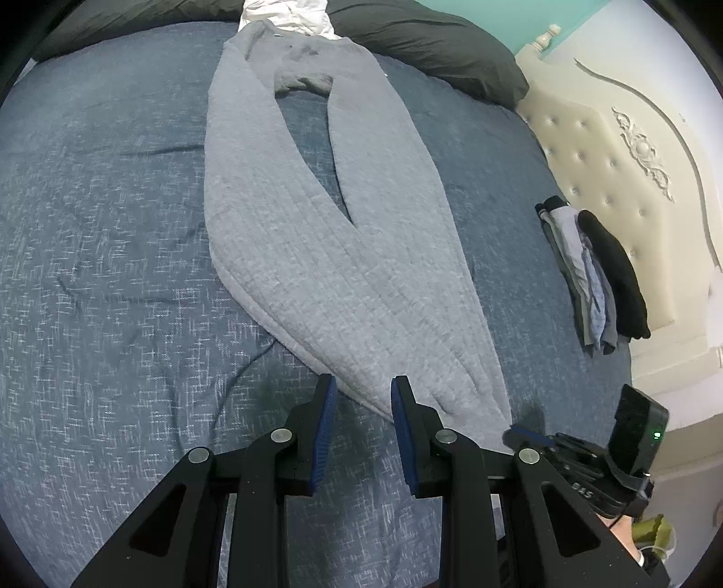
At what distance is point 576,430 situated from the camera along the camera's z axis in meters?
0.34

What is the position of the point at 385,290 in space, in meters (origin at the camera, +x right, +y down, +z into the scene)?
(0.021, -0.014, 0.258)

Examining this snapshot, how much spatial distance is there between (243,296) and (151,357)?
0.09 meters

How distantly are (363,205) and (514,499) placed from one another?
0.29 m

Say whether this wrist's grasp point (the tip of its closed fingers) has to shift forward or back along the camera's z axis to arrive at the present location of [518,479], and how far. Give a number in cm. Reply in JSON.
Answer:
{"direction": "back", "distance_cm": 7.7}

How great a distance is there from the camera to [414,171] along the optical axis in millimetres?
351

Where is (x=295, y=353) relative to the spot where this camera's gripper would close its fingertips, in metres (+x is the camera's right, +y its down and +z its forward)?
(-0.054, 0.003, 0.082)

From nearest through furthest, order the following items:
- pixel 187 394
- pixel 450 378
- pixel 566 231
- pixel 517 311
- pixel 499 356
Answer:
1. pixel 187 394
2. pixel 450 378
3. pixel 499 356
4. pixel 517 311
5. pixel 566 231

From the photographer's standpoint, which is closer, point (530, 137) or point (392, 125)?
point (392, 125)

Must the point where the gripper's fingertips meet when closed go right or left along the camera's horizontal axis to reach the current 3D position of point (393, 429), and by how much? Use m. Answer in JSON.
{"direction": "right", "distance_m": 0.026}

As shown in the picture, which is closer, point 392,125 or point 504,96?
point 392,125

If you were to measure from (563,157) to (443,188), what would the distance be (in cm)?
73.8

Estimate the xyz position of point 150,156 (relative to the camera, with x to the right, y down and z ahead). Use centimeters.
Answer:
(-24.6, -17.2, 21.0)

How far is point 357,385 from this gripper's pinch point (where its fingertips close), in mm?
93

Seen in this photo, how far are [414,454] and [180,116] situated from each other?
0.43 metres

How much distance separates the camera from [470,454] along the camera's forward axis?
6.3 centimetres

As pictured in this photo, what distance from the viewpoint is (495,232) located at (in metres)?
0.41

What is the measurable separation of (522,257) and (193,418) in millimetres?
507

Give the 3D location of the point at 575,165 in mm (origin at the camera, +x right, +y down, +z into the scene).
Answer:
(724, -480, 641)

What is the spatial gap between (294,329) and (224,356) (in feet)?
0.20

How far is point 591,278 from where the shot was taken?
406mm

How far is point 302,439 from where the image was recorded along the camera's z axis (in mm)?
70

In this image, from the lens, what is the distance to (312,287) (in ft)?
0.74

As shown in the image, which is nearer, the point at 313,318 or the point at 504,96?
the point at 313,318

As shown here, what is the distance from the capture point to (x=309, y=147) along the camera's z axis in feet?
1.02

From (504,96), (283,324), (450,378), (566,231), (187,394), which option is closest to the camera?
(187,394)

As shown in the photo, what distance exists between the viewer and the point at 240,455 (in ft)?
0.20
